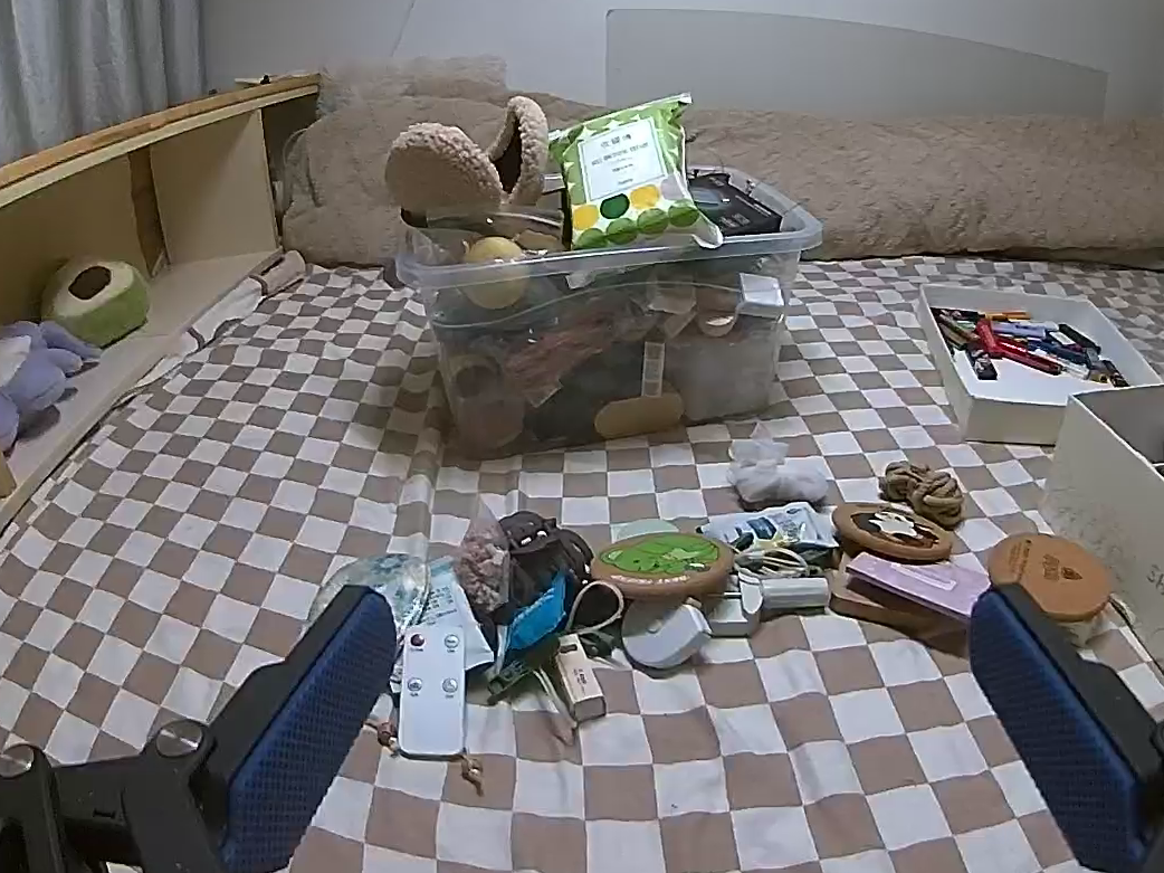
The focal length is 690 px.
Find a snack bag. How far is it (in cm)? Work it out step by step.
Location: (623, 170)
Edges: (567, 202), (685, 174)
Size in pixels = sqrt((685 - 567)^2 + (202 - 174)^2) = 121 px
Actual size: about 10.3 cm
Distance from the camera = focal length * actual size / size in pixels = 690 * 10.3 / 121 = 58.7 cm
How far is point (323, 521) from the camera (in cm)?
50.8
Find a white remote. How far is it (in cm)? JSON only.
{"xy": [431, 710], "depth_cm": 34.9}
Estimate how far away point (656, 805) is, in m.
0.319
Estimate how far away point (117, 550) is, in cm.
41.7
